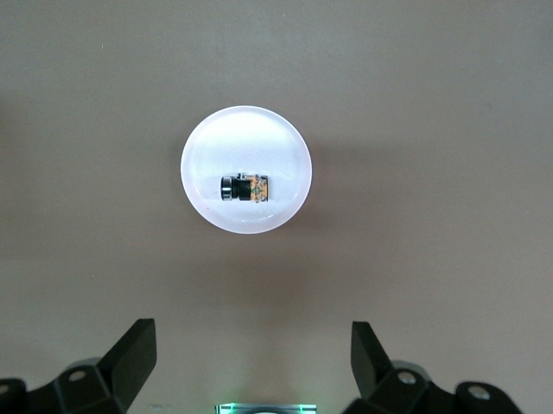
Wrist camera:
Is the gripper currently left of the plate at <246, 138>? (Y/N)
N
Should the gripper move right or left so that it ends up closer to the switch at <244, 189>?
Left
